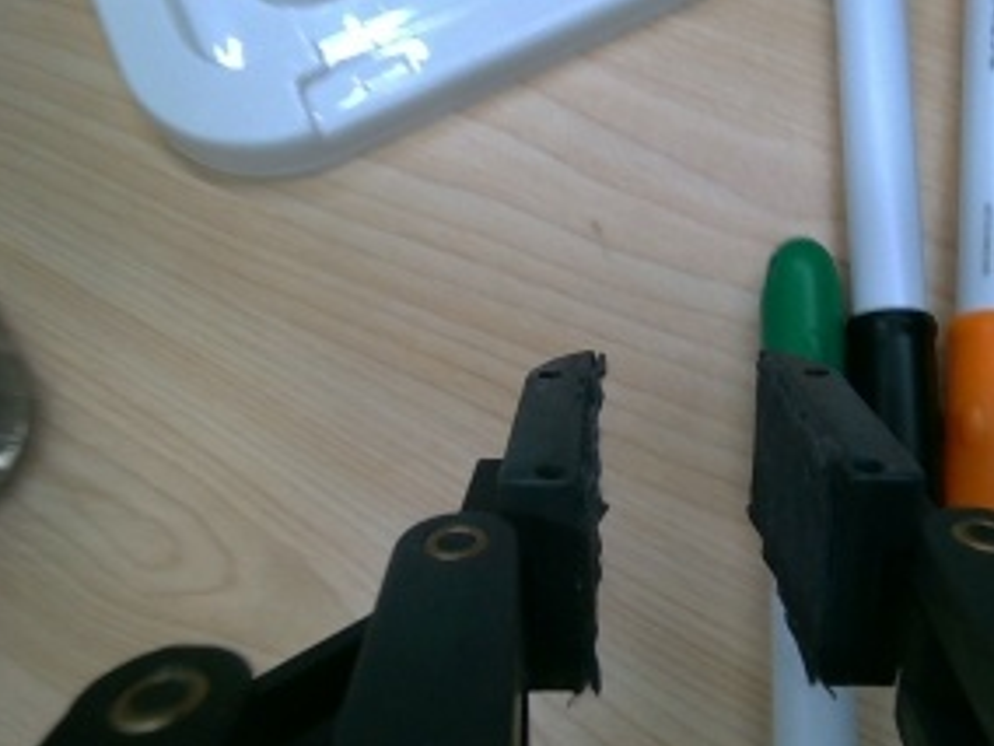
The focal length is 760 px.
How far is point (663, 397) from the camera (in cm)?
16.2
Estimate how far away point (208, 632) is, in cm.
16.0
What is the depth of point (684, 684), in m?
0.149
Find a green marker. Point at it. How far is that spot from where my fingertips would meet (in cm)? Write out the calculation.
Where the fingertips would meet: at (675, 405), depth ≈ 11.2 cm
Green marker: at (806, 299), depth ≈ 14.9 cm
Forward = object depth - fingertip depth = 14.9 - 11.2 = 3.7 cm
Right of the fingertips ≈ 2.9 cm
Down from the fingertips ≈ -1.9 cm
Straight-line distance = √(forward² + right² + down²) = √(3.7² + 2.9² + (-1.9)²) = 5.1 cm
